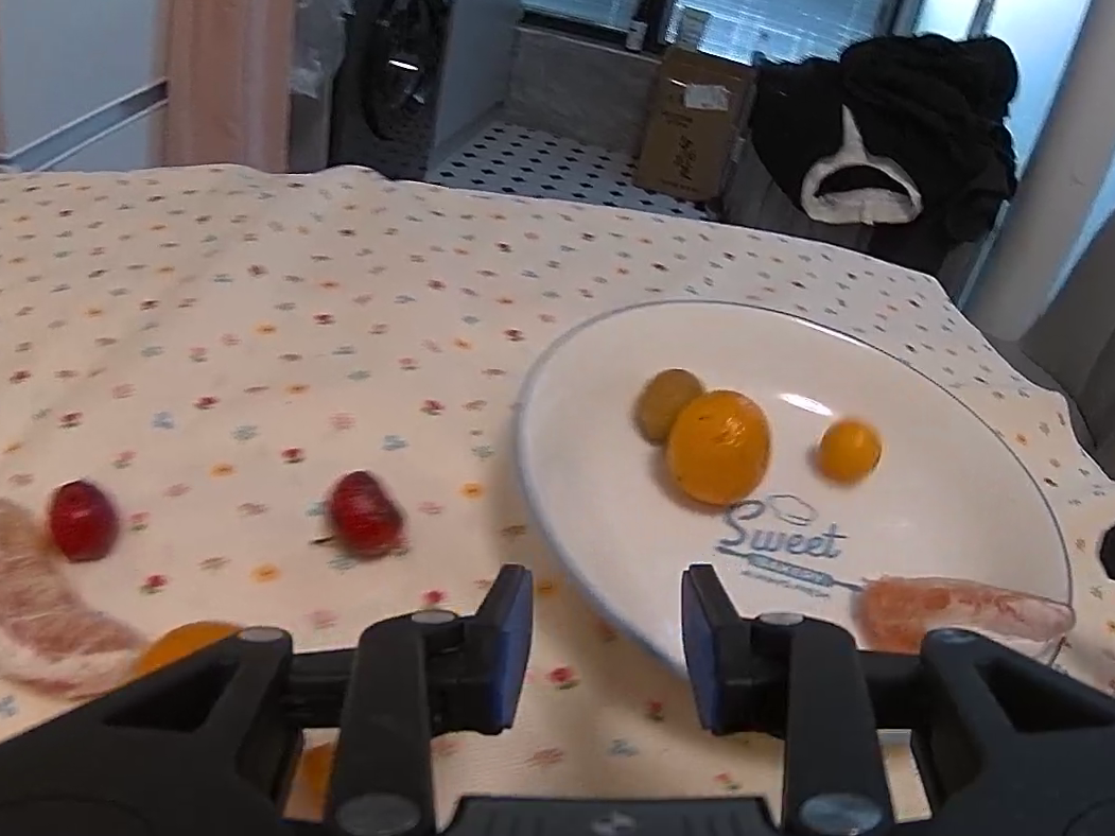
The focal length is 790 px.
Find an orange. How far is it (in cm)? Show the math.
Location: (721, 437)
Opposite edges: (701, 501), (737, 393)
Size in the image = √((737 − 701)² + (501 − 393)²) = 114 px
Physical size ≈ 4.0 cm
Distance = focal length × physical size / size in the image = 790 × 4.0 / 114 = 27.7 cm
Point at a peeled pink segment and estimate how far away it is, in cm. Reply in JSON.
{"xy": [892, 609], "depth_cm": 24.1}
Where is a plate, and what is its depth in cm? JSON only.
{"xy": [951, 504], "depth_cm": 30.3}
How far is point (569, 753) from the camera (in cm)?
20.1
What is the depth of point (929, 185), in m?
1.09
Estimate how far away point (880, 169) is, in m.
1.11
